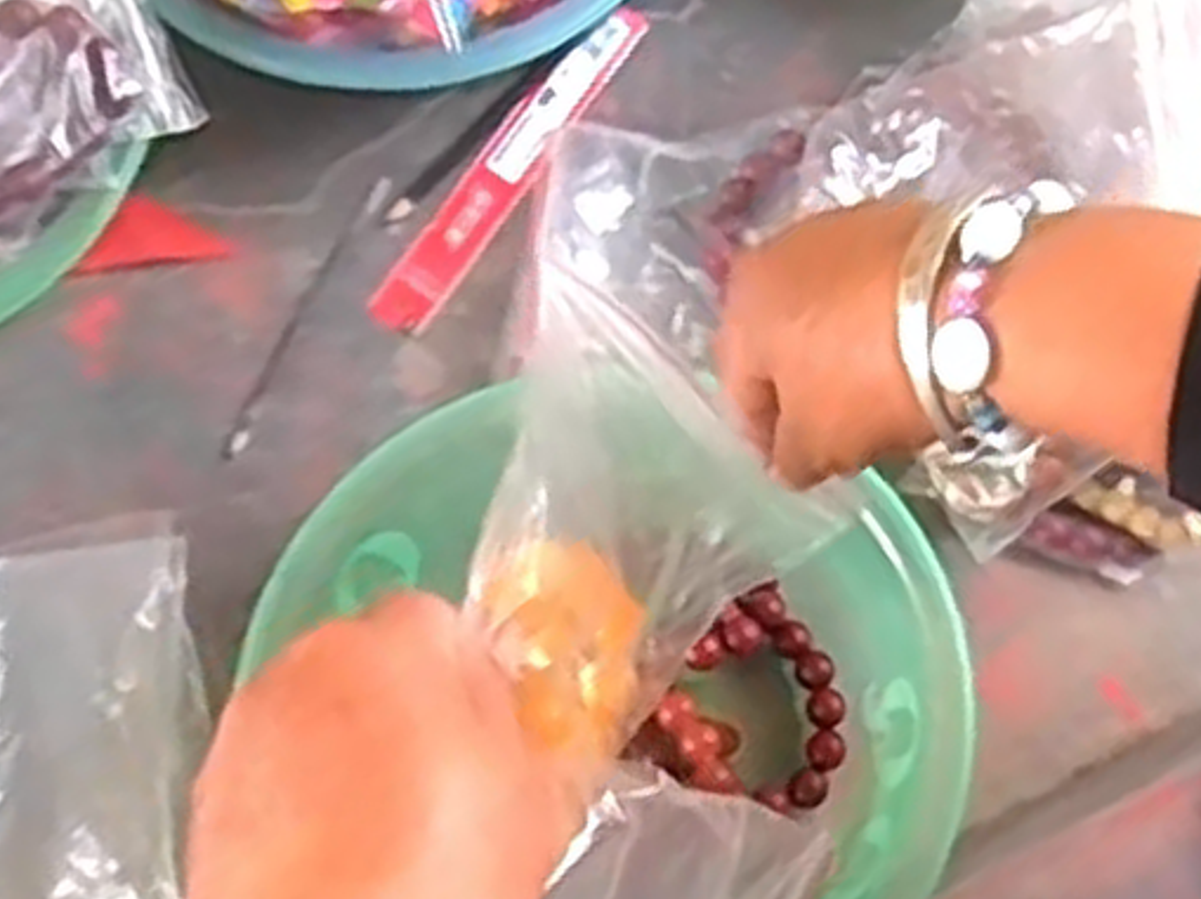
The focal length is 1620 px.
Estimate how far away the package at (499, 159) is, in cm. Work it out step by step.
Edges: (626, 9), (386, 330)
Physical size ≈ 16.7 cm
Apparent size = √((626 − 386)² + (330 − 9)²) = 401 px
Distance from the camera = focal length × physical size ÷ apparent size = 1620 × 16.7 ÷ 401 = 67.5 cm
